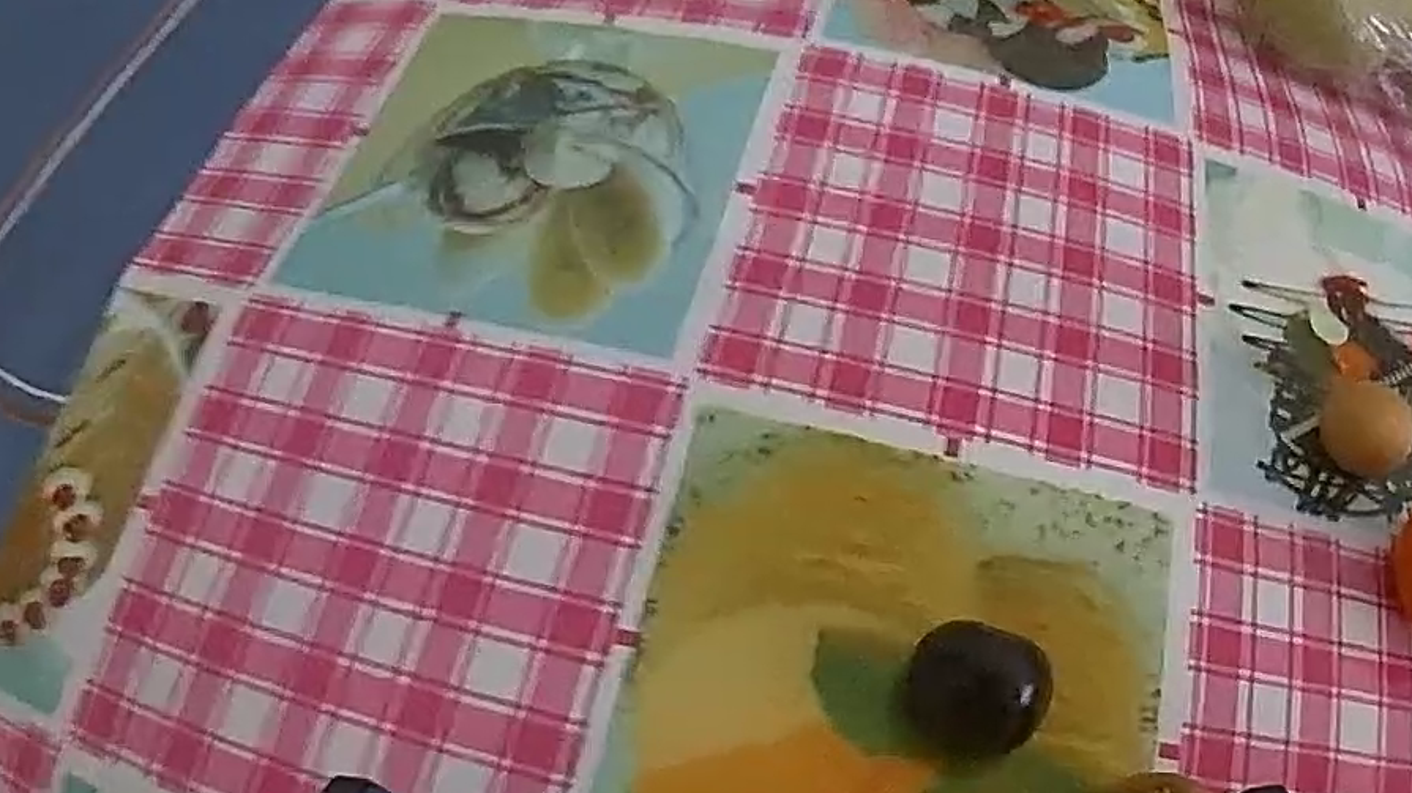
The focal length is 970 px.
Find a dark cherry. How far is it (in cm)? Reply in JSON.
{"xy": [980, 689], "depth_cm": 17.4}
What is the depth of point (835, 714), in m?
0.19
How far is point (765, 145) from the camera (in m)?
0.26
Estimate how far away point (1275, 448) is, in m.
0.23
